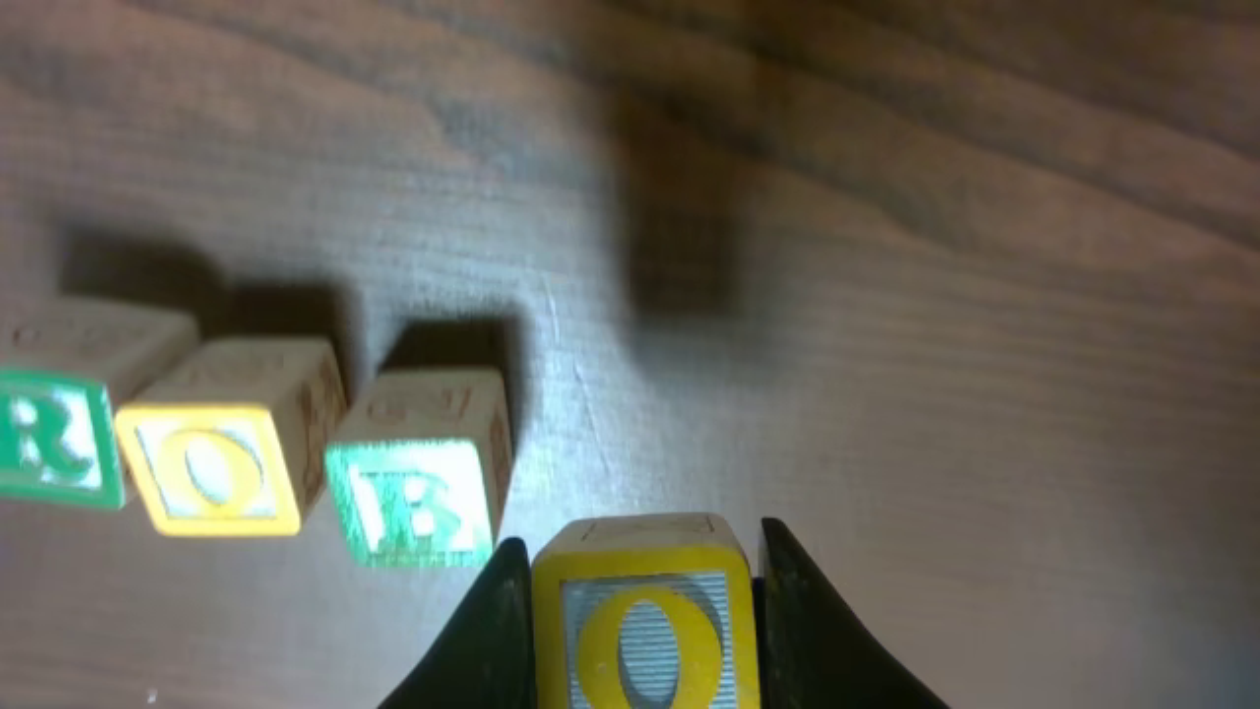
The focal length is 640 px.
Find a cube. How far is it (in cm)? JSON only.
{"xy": [225, 430], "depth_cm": 11.8}
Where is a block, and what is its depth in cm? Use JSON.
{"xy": [644, 627], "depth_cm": 8.5}
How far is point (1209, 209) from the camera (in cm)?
13.3
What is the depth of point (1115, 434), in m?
0.157
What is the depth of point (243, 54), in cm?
11.7
